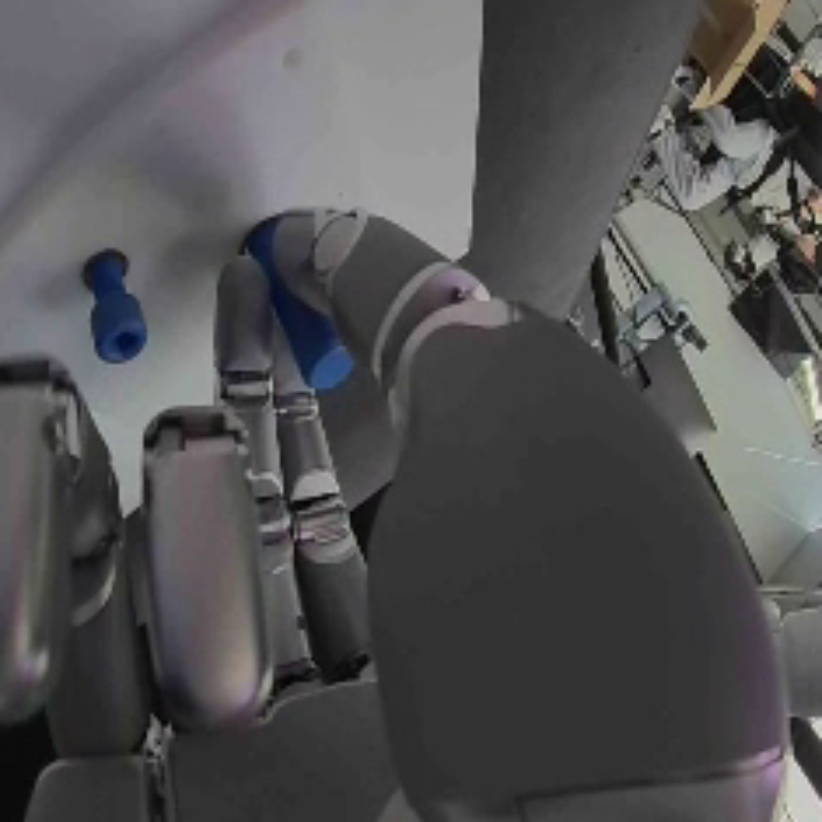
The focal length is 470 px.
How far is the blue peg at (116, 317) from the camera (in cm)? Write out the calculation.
Real size ~ 2.4 cm
Endpoints: (105, 249), (124, 363)
Size in the image = sqrt((124 - 105)**2 + (363 - 249)**2) = 116 px
Depth = focal length * real size / size in the image = 470 * 2.4 / 116 = 9.7 cm
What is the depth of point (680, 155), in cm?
214.8
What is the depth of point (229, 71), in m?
0.09
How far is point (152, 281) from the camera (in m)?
0.12
